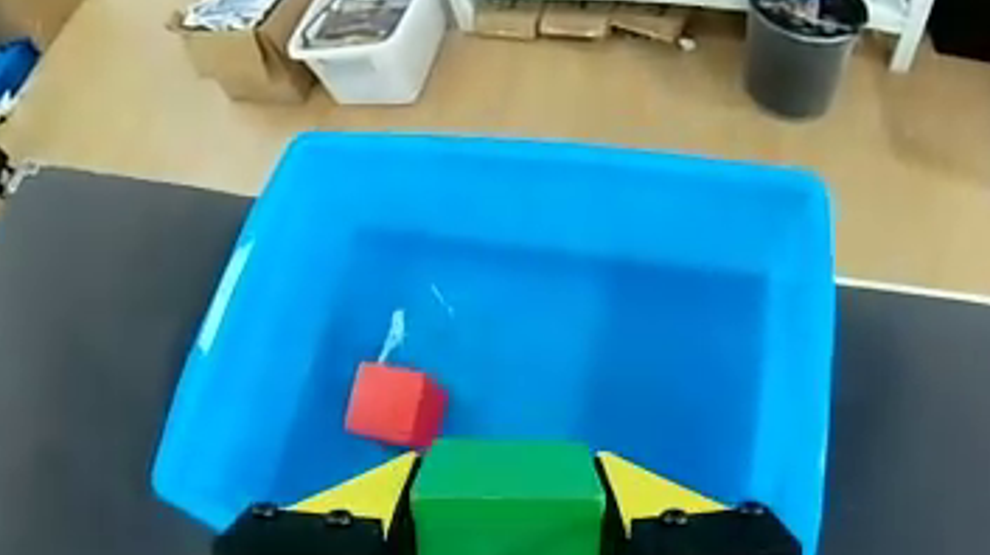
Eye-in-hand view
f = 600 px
What displacement of the green cube @ (506,517), in camera-frame left/right, up/down and forward/back, would make it coincide with the blue plastic box @ (618,301)? A rough figure will do.

right: 0.04 m, up: 0.02 m, forward: 0.16 m

Along the camera's axes, how far is it from the red cube @ (394,405) to the blue plastic box @ (618,301) in each of left/right, up/down and forward/back? A rough figure will do.

right: 0.09 m, up: 0.04 m, forward: 0.04 m

Is the red cube @ (394,405) broader than 0.02 m?

yes

